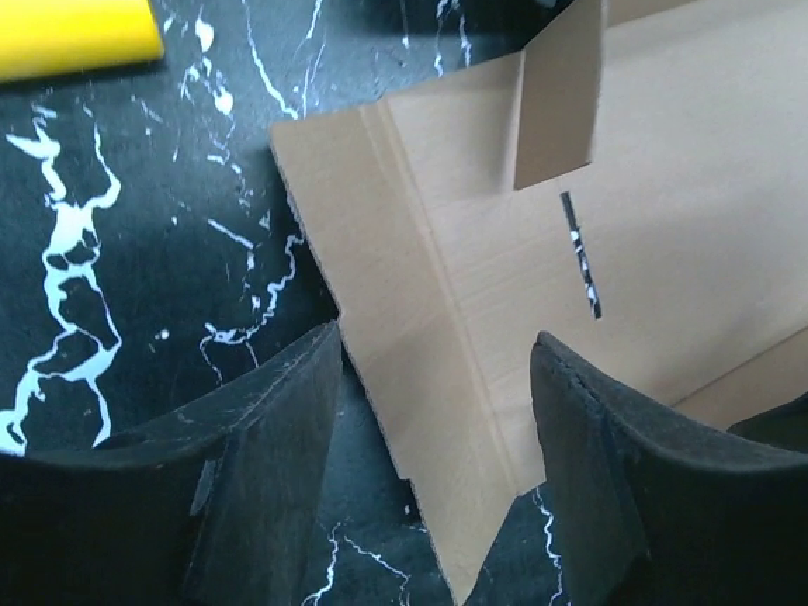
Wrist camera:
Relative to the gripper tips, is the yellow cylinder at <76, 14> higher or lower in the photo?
Higher
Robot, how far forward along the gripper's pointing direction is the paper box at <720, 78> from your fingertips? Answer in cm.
Approx. 15.2cm
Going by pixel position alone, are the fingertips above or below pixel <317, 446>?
Above
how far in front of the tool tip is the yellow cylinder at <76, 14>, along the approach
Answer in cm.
Approx. 6.5cm
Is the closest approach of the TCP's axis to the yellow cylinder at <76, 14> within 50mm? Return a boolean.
False
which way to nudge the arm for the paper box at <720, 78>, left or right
Right
